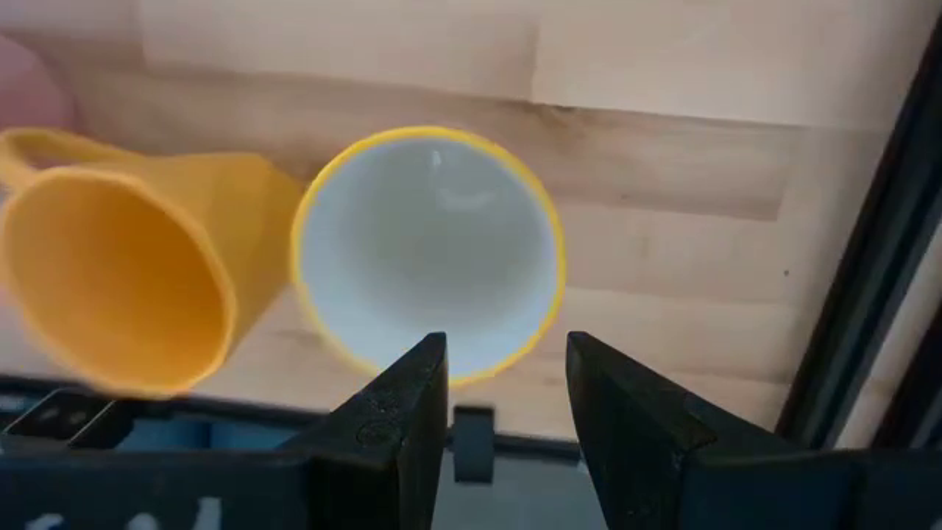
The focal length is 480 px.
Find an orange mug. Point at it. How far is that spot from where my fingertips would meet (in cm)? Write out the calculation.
Where the fingertips would meet: at (512, 350), depth ≈ 10.9 cm
Orange mug: at (119, 280), depth ≈ 18.5 cm
Forward = object depth - fingertip depth = 18.5 - 10.9 = 7.6 cm
Right of the fingertips ≈ -14.7 cm
Down from the fingertips ≈ -1.4 cm
Straight-line distance = √(forward² + right² + down²) = √(7.6² + (-14.7)² + (-1.4)²) = 16.6 cm
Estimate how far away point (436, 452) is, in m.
0.087
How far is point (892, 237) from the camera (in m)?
0.214
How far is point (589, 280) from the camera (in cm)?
25.0
